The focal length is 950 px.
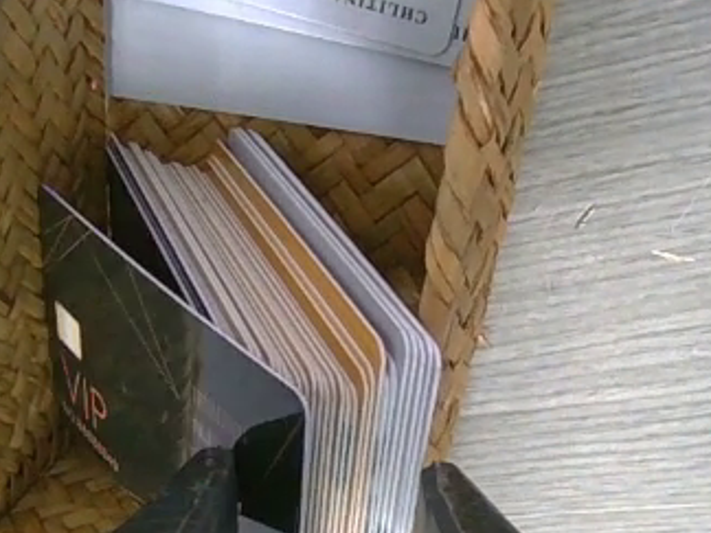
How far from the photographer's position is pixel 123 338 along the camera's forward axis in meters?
0.170

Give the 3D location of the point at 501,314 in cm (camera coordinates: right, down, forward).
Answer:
(3.1, 1.1, 20.6)

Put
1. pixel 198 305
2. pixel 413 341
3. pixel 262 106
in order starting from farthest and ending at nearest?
pixel 262 106 → pixel 198 305 → pixel 413 341

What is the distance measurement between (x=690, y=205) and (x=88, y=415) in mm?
126

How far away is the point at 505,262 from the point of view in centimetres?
20.0

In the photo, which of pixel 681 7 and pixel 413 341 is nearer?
pixel 413 341

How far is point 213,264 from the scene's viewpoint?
162mm

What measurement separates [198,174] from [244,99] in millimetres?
18

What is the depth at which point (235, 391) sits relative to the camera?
146 mm

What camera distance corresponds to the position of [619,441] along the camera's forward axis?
0.213m

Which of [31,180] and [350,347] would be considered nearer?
[350,347]

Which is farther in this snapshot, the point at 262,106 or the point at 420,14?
the point at 262,106

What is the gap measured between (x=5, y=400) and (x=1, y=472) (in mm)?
17

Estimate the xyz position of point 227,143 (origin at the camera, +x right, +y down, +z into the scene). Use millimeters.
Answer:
(-26, -25, 197)

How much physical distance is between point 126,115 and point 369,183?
2.13 inches

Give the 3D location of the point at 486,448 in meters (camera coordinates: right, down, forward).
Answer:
(0.031, 0.043, 0.223)

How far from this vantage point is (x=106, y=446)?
186 millimetres

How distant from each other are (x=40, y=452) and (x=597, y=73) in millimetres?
140

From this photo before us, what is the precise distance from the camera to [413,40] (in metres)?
0.177

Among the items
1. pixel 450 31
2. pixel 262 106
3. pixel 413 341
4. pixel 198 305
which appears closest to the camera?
pixel 413 341

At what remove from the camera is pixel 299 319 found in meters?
0.149

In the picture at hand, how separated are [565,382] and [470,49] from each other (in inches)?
4.24

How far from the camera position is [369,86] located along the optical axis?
7.30 inches
